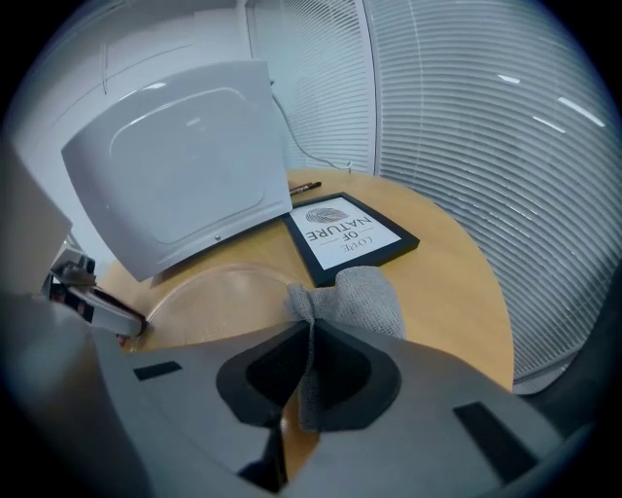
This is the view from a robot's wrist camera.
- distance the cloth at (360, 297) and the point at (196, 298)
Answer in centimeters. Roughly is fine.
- Approx. 18 cm
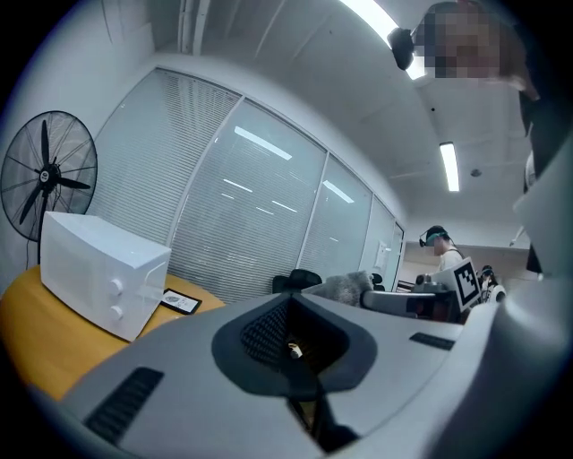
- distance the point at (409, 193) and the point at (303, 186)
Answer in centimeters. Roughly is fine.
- Approx. 356 cm
